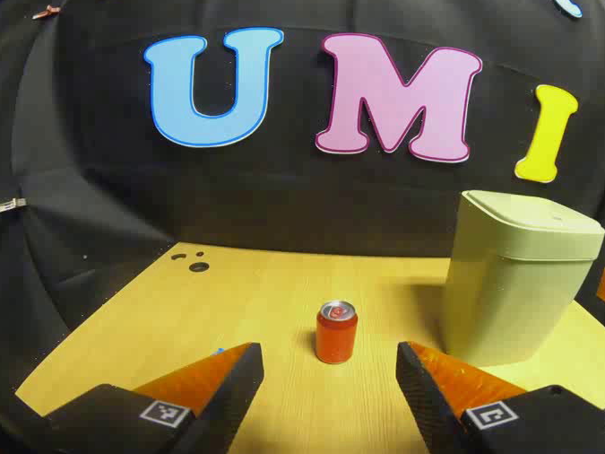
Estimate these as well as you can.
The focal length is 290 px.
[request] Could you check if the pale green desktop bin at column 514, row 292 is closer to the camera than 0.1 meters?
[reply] No.
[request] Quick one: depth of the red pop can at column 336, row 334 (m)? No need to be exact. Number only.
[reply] 0.38
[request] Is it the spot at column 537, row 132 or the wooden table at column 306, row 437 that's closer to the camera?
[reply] wooden table at column 306, row 437
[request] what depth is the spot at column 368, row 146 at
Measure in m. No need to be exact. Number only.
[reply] 0.60
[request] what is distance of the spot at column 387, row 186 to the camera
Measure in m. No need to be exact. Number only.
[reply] 0.64
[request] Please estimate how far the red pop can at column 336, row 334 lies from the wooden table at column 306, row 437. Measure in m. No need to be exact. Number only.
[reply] 0.18
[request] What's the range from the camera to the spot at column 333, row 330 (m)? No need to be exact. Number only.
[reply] 0.38
